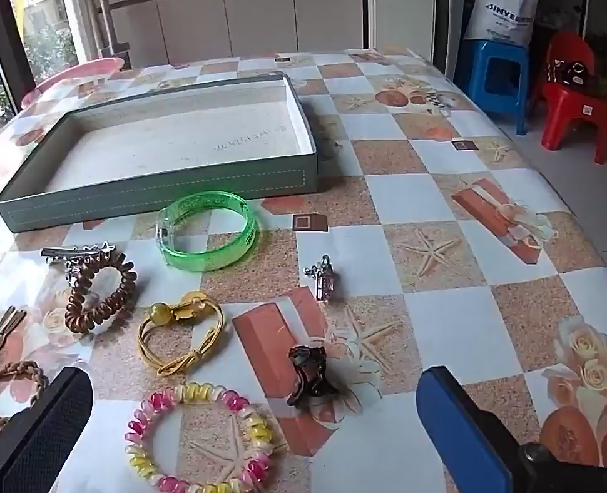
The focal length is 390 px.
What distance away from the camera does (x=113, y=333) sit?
0.693 feet

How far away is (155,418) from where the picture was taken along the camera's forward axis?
0.172 m

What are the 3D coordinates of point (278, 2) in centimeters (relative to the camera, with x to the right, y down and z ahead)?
(-7.3, -101.5, 137.1)

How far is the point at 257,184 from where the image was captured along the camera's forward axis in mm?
297

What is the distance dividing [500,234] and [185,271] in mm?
236

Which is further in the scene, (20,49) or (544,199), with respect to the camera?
(20,49)

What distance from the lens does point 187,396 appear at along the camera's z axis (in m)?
0.178

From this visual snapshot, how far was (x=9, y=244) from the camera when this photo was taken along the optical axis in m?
0.275

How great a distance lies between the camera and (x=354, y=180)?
32.5cm

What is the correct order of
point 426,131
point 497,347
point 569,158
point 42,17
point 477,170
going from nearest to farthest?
point 497,347 < point 477,170 < point 426,131 < point 42,17 < point 569,158

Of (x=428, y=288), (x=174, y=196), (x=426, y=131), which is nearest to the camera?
(x=428, y=288)

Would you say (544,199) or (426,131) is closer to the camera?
(544,199)

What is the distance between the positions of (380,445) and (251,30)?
1.659 meters

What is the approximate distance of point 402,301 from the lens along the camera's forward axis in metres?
0.229

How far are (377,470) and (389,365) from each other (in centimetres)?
5.9

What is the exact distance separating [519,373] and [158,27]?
5.693 feet

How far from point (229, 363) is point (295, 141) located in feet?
0.809

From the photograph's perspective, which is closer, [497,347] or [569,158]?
[497,347]

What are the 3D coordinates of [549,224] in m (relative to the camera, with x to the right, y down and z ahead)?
(0.208, -0.020, 0.276)

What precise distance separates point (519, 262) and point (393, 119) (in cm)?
23.2

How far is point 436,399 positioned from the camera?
3.82 inches

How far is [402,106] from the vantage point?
443mm

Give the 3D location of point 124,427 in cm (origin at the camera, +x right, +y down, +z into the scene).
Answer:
(-9.0, 9.4, 16.7)
